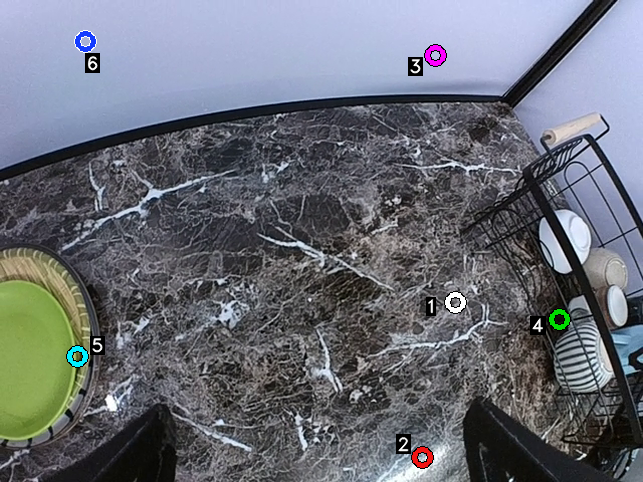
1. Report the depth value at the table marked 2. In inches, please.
Its depth is about 13.0 in.
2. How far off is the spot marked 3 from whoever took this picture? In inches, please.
Estimated at 19.6 in.
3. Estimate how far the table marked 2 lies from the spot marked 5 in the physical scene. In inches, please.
About 14.7 in apart.
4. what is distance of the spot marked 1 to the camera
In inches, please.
About 16.5 in.
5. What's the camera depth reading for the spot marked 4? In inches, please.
Close to 18.3 in.
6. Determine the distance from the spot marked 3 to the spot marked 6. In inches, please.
approx 20.1 in
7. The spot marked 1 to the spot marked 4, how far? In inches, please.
Just about 9.3 in.
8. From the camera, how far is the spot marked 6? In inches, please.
It's about 10.1 in away.
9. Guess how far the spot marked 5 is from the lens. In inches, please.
9.6 in.
